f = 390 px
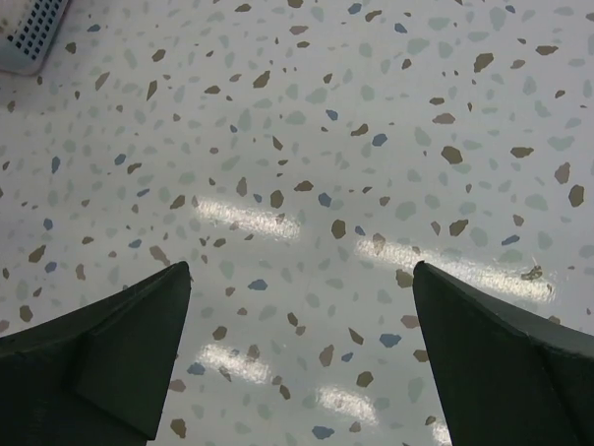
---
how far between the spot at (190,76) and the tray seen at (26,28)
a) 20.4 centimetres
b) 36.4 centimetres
a
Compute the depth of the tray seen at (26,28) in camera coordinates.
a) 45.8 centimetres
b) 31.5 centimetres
a
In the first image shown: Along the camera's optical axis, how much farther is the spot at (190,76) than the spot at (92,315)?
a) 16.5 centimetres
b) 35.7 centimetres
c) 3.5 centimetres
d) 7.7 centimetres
b
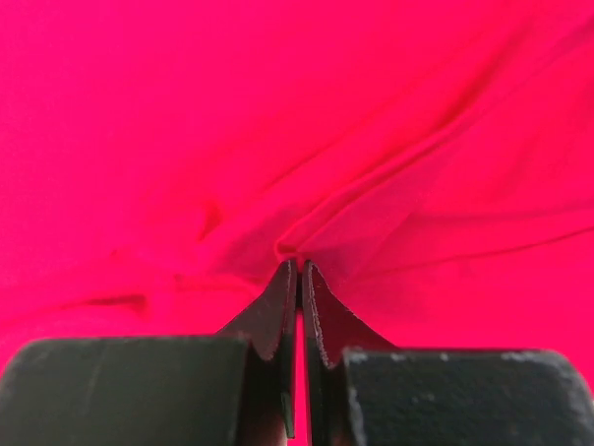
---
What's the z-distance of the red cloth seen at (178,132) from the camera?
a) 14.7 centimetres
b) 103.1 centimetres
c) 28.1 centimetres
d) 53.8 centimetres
a
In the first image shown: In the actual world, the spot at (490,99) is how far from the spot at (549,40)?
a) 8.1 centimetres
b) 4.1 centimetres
a
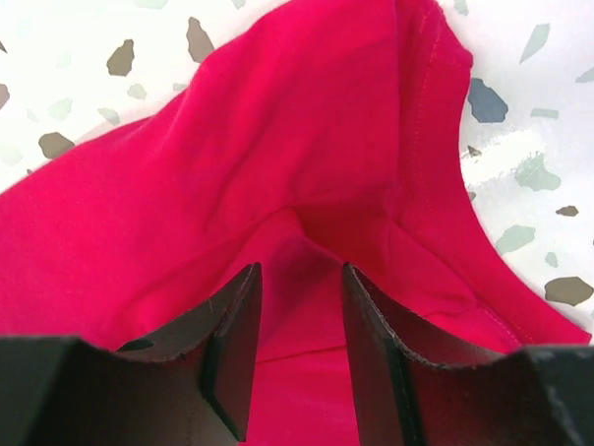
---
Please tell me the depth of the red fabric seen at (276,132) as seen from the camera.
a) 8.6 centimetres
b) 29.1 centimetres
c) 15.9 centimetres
c
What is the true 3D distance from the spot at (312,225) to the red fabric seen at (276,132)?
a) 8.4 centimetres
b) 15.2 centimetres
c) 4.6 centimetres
c
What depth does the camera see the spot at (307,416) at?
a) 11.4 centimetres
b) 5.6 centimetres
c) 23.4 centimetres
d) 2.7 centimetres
c
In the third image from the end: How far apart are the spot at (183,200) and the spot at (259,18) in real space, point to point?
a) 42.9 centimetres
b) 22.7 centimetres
b
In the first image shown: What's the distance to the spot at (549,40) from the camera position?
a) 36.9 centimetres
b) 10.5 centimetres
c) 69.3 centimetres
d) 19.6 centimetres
a
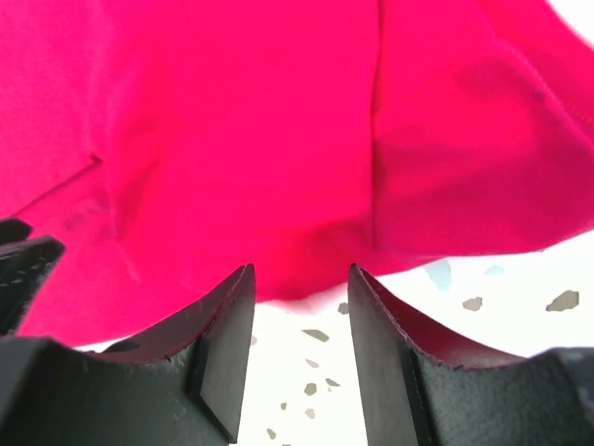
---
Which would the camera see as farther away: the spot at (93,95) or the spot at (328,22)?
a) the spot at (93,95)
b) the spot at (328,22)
a
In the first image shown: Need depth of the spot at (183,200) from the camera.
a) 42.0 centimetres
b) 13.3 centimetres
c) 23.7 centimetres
a
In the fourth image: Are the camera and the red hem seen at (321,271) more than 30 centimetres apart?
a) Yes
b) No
b
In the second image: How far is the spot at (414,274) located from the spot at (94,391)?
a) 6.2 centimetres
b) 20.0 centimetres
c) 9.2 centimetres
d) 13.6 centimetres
d
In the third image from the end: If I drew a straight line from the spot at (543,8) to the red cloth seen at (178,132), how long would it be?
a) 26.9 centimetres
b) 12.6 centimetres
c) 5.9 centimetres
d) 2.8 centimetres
b
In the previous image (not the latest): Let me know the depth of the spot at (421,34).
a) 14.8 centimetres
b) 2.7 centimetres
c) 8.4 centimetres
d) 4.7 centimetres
a
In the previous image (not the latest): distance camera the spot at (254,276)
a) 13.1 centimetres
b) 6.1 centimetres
a
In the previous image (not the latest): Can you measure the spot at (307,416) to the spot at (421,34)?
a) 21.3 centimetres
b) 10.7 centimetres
a
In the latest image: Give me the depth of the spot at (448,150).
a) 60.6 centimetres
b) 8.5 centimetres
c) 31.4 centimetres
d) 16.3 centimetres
d
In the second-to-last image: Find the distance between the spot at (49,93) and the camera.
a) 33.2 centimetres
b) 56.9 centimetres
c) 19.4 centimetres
c
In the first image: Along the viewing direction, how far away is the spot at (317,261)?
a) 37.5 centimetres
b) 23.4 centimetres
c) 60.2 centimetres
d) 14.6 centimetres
a
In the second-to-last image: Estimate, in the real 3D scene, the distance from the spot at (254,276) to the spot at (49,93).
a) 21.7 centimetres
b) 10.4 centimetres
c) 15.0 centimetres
c
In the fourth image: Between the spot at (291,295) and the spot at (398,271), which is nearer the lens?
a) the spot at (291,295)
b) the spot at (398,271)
b
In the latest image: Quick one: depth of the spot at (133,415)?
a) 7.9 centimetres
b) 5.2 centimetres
b
